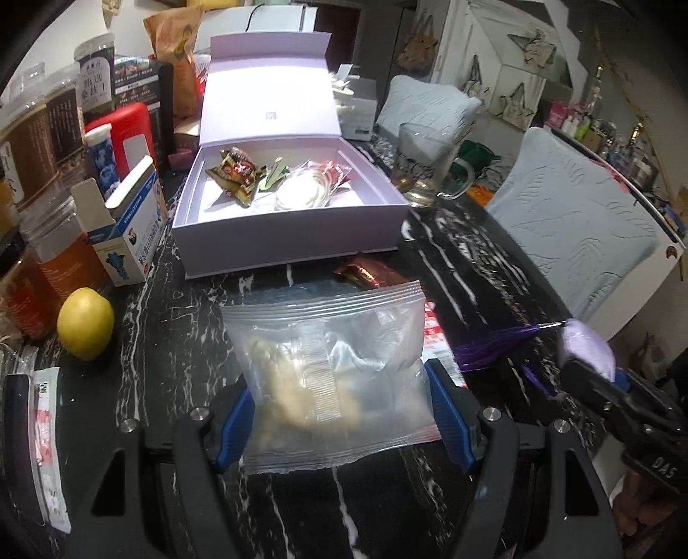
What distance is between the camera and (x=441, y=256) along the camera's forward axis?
0.295 metres

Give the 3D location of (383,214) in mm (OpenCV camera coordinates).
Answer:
(40, -74, 245)

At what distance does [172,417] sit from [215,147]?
35.1 cm

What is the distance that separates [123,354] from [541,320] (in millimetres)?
430

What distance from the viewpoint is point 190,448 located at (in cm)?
5.5

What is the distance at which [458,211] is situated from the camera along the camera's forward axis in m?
0.386

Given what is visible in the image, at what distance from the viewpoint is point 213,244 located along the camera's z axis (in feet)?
0.669

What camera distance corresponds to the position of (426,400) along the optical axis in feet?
0.341

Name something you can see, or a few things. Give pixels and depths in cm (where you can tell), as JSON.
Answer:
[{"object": "open lilac box", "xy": [293, 241], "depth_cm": 23.3}, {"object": "clear zip bag", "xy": [331, 344]}, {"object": "blue-white carton", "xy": [129, 241], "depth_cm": 17.6}, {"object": "black marble table", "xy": [452, 267], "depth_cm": 28.5}, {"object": "lemon", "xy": [86, 323]}]

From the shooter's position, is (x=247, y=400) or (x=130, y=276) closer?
(x=247, y=400)

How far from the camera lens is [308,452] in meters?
0.097

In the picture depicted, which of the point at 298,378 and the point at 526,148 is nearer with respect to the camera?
the point at 298,378

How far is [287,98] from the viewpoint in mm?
344

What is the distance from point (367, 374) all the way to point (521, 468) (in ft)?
0.578

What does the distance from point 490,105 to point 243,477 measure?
264.0 centimetres

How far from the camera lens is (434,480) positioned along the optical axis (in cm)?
13.7

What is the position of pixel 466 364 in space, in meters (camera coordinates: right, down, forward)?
(0.102, 0.060, 0.195)

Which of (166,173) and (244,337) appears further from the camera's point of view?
(166,173)
